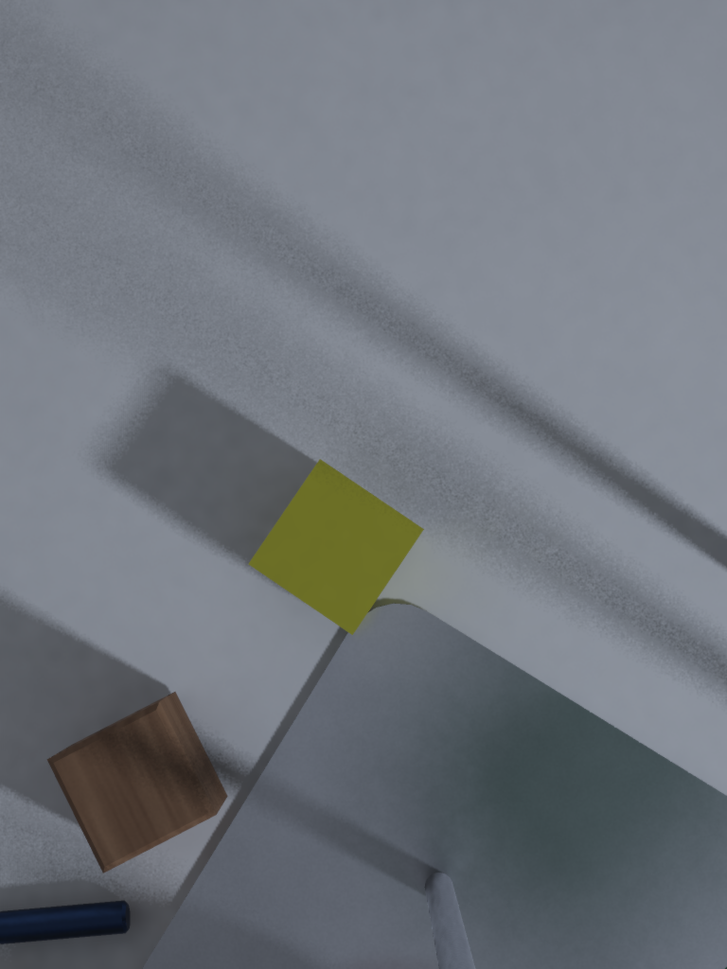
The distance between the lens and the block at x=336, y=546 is 363 millimeters.
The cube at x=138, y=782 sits 353 millimeters from the camera.
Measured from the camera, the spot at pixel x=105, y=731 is 355 millimeters away.
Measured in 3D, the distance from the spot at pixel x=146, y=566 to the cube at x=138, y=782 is 64 millimeters.
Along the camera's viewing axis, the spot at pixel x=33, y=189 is 395 millimeters out.
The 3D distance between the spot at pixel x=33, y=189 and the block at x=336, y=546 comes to 136 millimeters.
